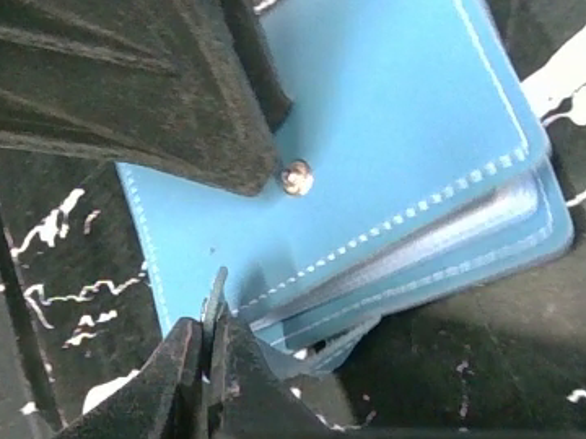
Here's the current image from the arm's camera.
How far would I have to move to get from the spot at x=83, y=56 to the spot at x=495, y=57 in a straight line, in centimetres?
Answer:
8 centimeters
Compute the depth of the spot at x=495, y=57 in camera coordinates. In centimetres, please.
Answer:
14 centimeters
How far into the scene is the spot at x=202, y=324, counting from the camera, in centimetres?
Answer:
14 centimeters
